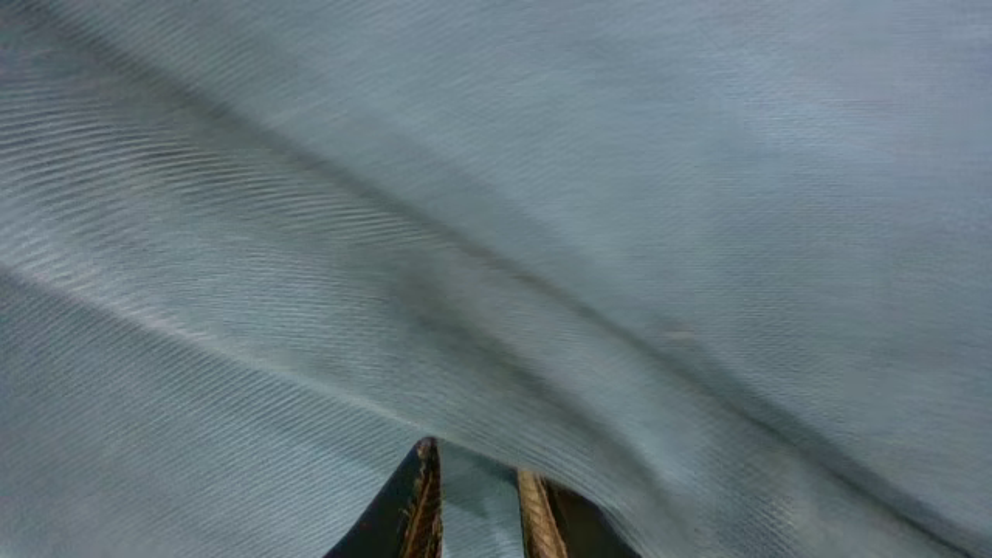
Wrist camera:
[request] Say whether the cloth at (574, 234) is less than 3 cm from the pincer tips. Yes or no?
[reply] no
